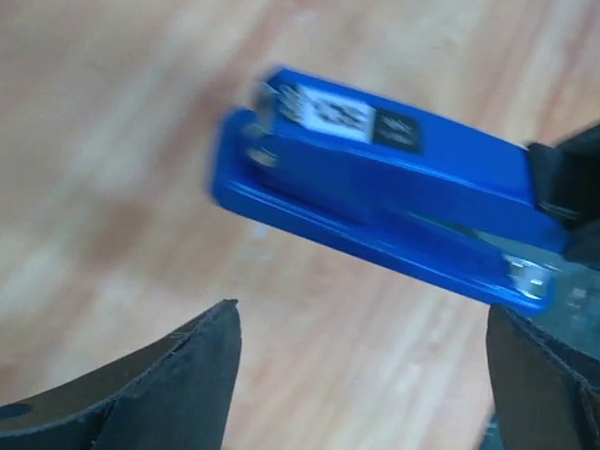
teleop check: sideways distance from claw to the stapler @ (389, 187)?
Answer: Right by 0.3 inches.
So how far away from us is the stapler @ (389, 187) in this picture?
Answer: 5.7 inches.
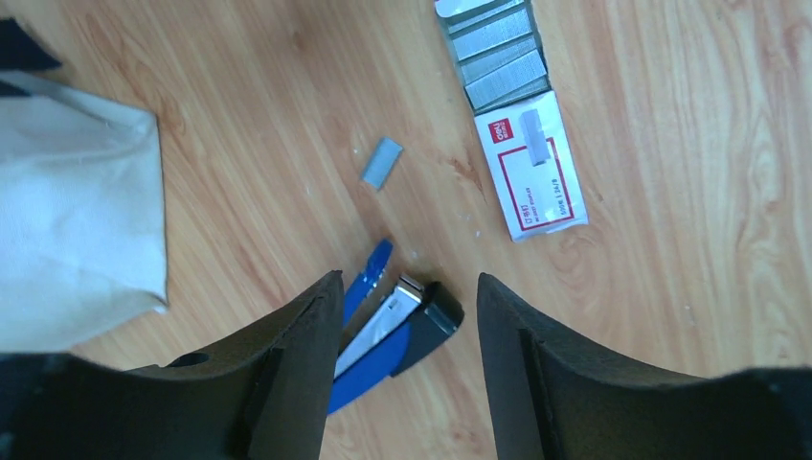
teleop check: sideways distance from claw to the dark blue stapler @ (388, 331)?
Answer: Left by 0.5 inches.
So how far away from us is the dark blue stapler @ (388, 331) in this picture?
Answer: 9.7 inches.
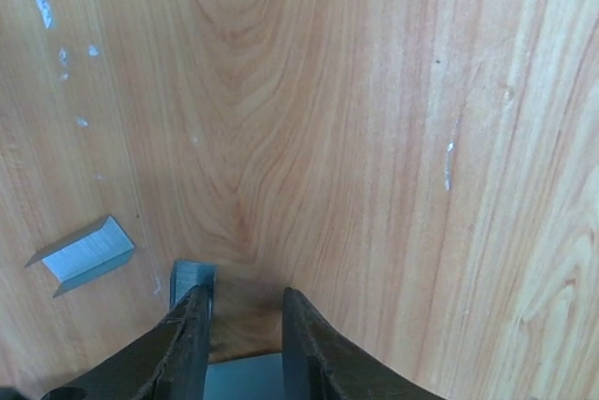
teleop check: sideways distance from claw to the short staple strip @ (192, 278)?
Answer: Left by 0.6 inches.
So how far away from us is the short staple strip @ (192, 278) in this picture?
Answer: 5.9 inches.
